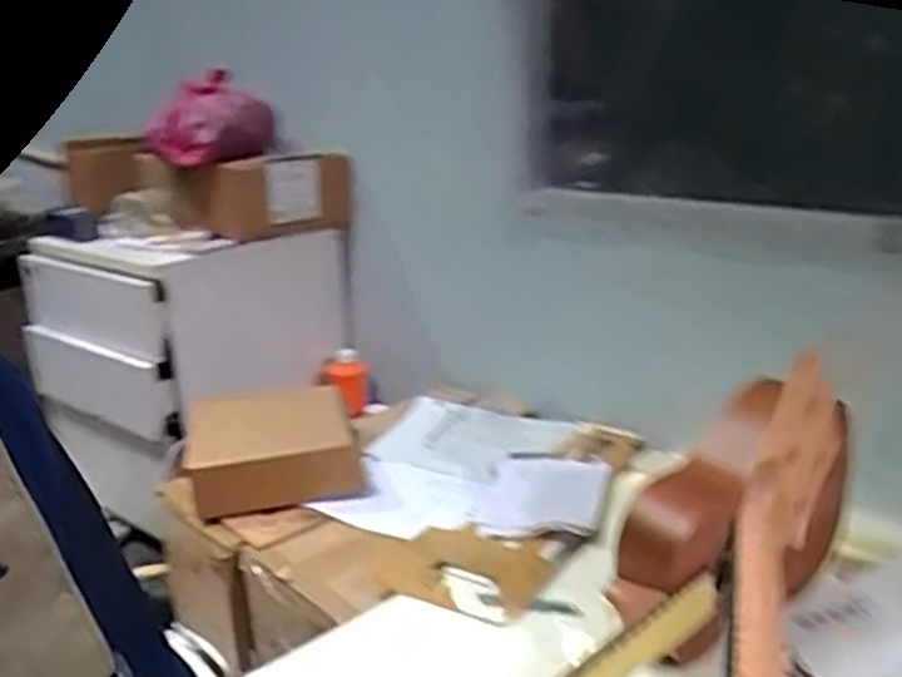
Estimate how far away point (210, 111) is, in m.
1.397
